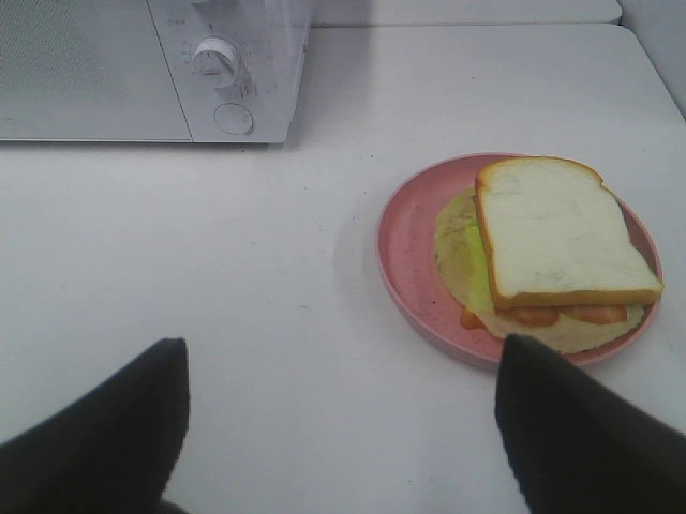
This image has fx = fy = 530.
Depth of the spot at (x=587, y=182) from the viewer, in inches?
16.5 in
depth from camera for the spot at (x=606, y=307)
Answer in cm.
37.2 cm
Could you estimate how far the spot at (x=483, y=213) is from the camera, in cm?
40.5 cm
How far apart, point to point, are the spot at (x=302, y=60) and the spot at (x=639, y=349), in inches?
17.2 in
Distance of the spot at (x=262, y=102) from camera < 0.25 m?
no
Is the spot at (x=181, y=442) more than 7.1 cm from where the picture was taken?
yes
